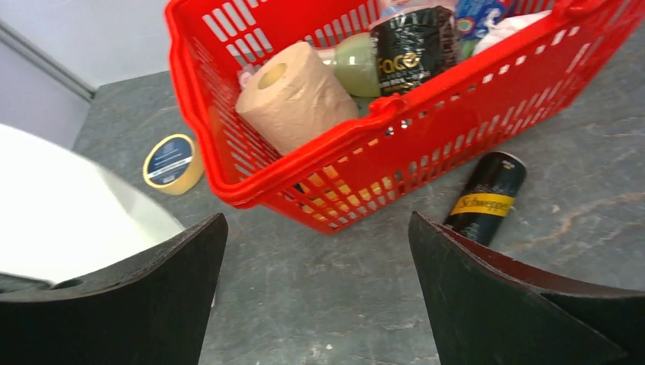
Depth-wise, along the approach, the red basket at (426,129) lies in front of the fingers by 15 centimetres.
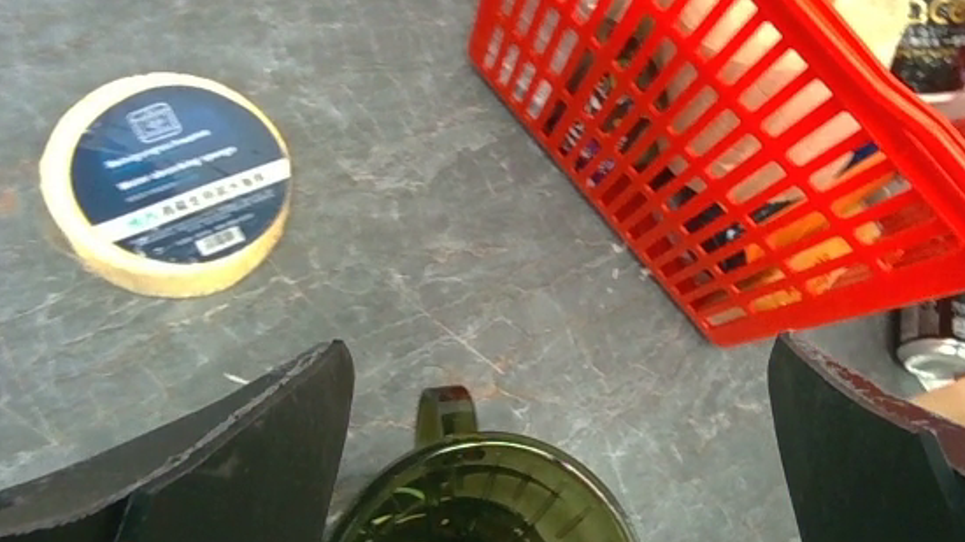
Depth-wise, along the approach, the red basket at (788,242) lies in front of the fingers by 17 centimetres.
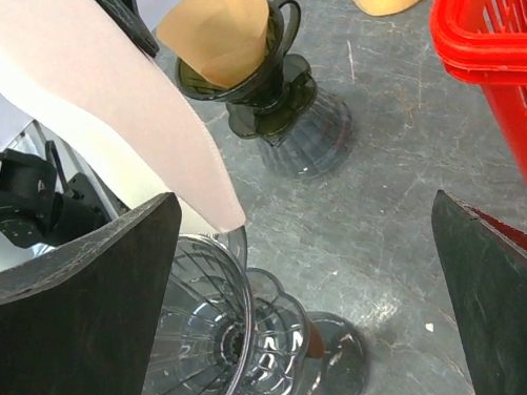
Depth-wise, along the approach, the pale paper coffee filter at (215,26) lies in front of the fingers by 23 centimetres.
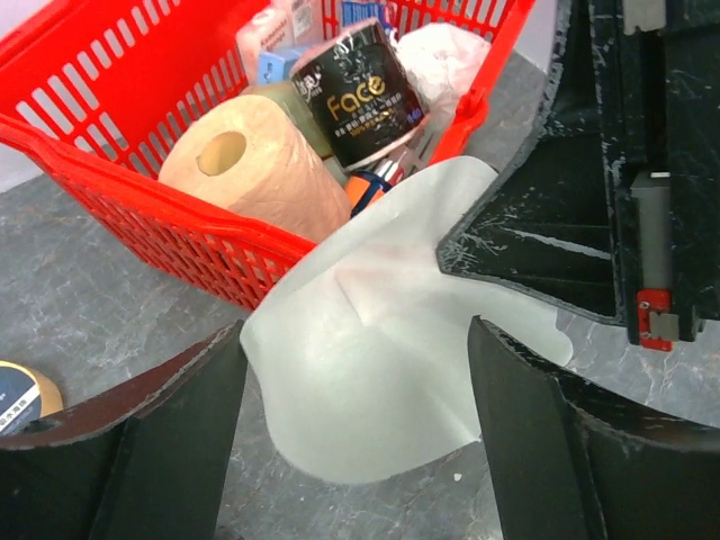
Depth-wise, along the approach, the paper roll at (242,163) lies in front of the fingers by 20 centimetres.
